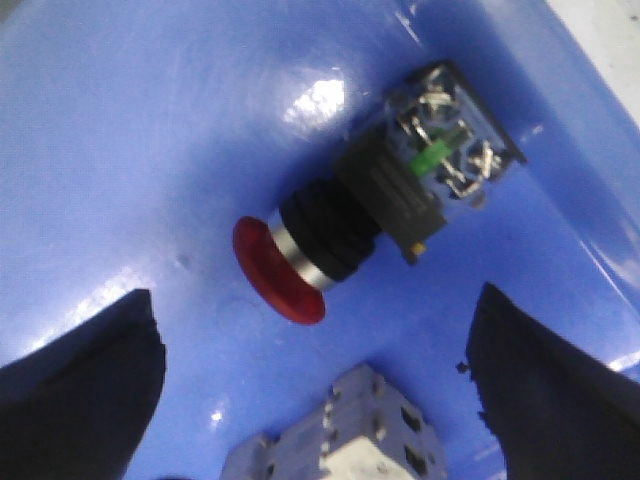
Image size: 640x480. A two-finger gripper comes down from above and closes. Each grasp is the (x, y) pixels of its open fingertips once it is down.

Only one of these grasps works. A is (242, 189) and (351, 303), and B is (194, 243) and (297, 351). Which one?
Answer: A

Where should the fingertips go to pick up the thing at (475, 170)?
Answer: [[311, 123], [435, 269]]

